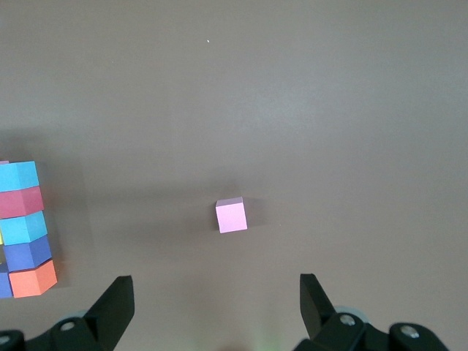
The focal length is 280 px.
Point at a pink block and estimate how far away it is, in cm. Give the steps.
Pixel: (231, 216)
Endpoints: (228, 199), (233, 231)
Size in pixels = sqrt((233 - 228)^2 + (231 - 199)^2) = 32 px
True size: about 7.1 cm
Distance from the camera = focal length * true size / size in pixels = 280 * 7.1 / 32 = 62.1 cm
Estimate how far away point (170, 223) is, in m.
0.679
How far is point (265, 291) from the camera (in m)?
0.697
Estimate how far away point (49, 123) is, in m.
0.653
